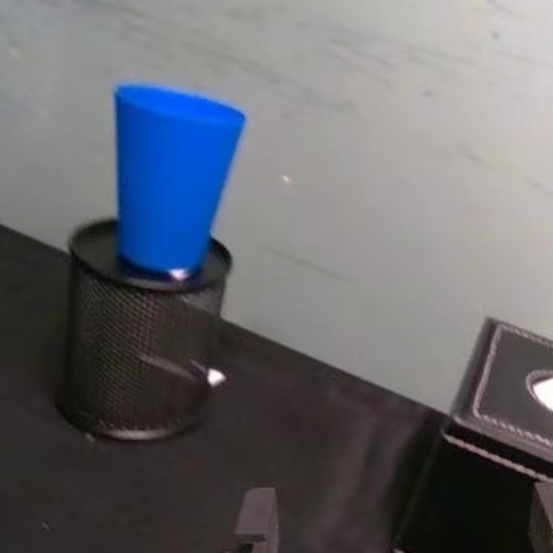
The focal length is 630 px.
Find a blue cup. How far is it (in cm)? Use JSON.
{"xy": [177, 139], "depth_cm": 28.3}
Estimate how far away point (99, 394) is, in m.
0.330
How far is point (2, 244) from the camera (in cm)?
49.7
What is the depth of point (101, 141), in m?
0.796
